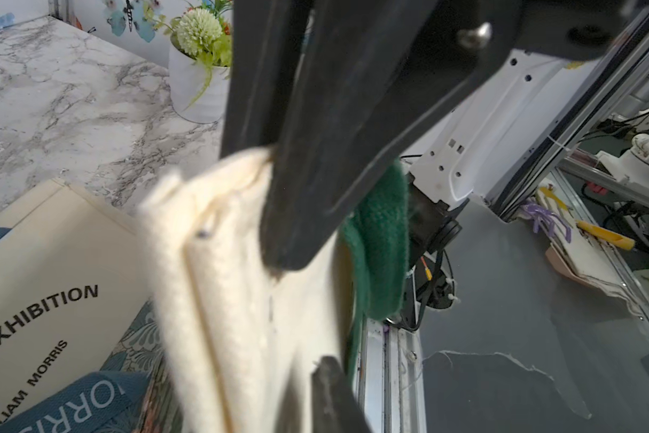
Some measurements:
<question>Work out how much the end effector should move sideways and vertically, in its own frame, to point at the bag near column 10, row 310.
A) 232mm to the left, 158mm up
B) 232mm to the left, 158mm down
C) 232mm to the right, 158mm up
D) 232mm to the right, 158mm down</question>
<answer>B) 232mm to the left, 158mm down</answer>
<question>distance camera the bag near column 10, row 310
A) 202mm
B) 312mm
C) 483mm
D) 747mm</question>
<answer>B) 312mm</answer>
